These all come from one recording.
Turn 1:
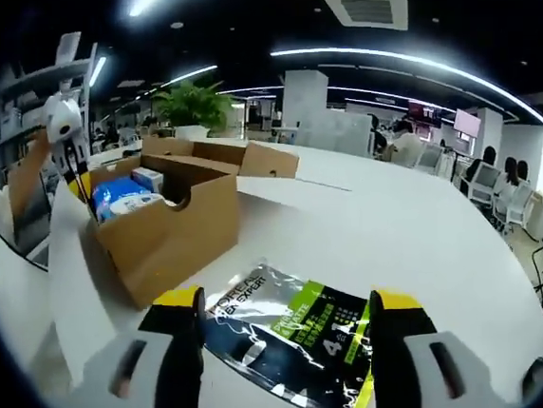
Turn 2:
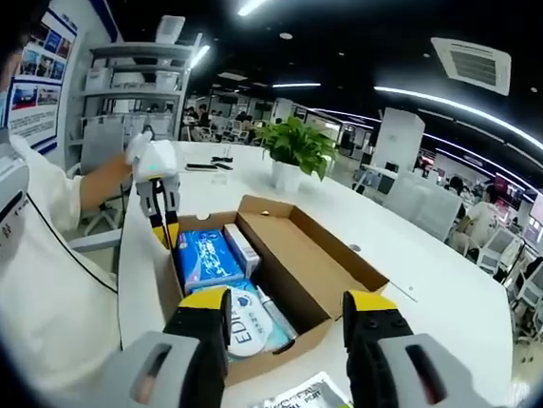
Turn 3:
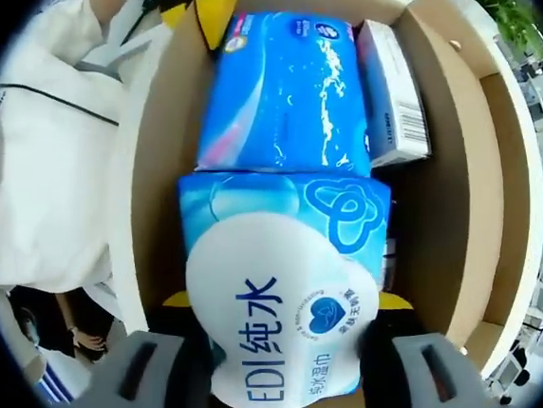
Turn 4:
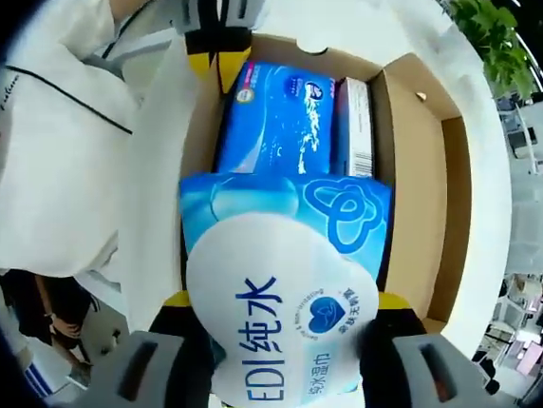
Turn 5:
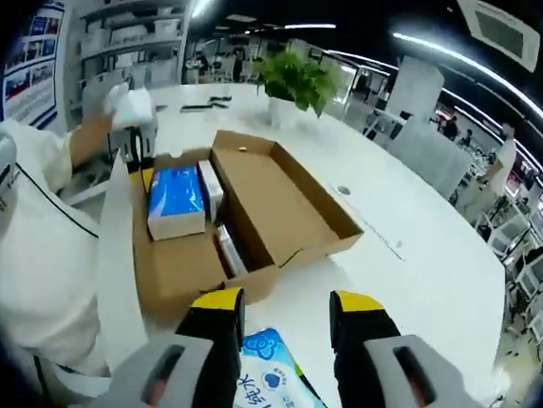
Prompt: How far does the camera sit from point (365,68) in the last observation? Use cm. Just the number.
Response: 397.1

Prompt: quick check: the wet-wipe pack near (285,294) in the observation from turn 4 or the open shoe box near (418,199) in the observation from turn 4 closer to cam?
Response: wet-wipe pack

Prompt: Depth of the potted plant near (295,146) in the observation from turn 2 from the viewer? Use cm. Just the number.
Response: 79.4

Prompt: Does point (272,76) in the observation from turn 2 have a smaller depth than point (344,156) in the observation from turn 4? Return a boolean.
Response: False

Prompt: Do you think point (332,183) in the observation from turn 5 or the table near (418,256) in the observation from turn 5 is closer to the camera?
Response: table near (418,256) in the observation from turn 5

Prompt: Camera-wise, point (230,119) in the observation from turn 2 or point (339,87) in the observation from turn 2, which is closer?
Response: point (339,87) in the observation from turn 2

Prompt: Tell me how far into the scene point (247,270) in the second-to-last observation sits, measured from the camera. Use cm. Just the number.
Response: 6.3

